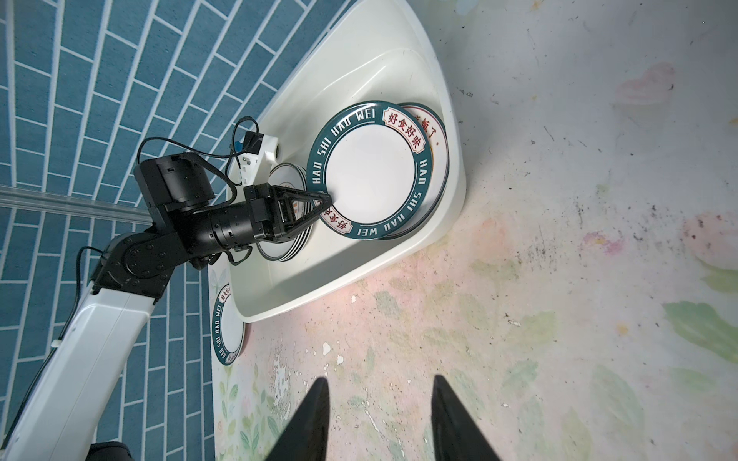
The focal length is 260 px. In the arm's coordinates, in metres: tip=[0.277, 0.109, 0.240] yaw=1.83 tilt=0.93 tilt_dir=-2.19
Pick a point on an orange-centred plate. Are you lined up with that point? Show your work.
Orange-centred plate: pixel (433, 127)
Where the gripper would land if lowered straight down: (517, 327)
Offset right in the image ≈ -0.065 m
Offset up in the image ≈ 0.223 m
Image right, in the arm's axes = (cos(yaw), sin(yaw)) = (cos(1.83), sin(1.83)) = (-0.256, 0.967)
Image up, in the arm's axes = (-sin(yaw), cos(yaw)) = (-0.967, -0.256)
Move = offset right × image right + offset up × image up = -0.065 × (-0.256, 0.967) + 0.223 × (-0.967, -0.256) = (-0.199, -0.120) m
Goal = tip + move = (0.277, 0.109) + (-0.199, -0.120) = (0.078, -0.011) m
Length of the move = √((-0.199)² + (-0.120)²) = 0.232 m
Lined up (within 0.02 m)? 0.232 ≥ 0.02, so no
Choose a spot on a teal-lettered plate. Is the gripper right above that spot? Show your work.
Teal-lettered plate: pixel (371, 171)
Where the gripper would land if lowered straight down: (517, 327)
Offset right in the image ≈ -0.152 m
Offset up in the image ≈ 0.188 m
Image right, in the arm's axes = (cos(yaw), sin(yaw)) = (cos(1.83), sin(1.83)) = (-0.256, 0.967)
Image up, in the arm's axes = (-sin(yaw), cos(yaw)) = (-0.967, -0.256)
Move = offset right × image right + offset up × image up = -0.152 × (-0.256, 0.967) + 0.188 × (-0.967, -0.256) = (-0.143, -0.195) m
Goal = tip + move = (0.277, 0.109) + (-0.143, -0.195) = (0.134, -0.086) m
Length of the move = √((-0.143)² + (-0.195)²) = 0.242 m
Lined up (within 0.02 m)? 0.242 ≥ 0.02, so no
